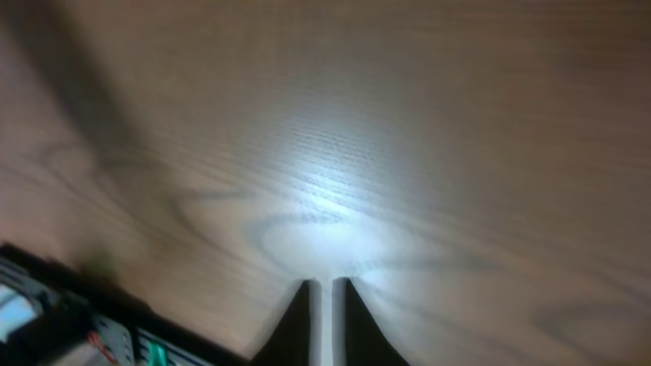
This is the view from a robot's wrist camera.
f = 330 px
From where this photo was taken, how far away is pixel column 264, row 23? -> Somewhere near 23.7 cm.
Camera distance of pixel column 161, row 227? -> The camera is 34.9 cm from pixel column 161, row 227.
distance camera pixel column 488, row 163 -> That's 20.9 cm.
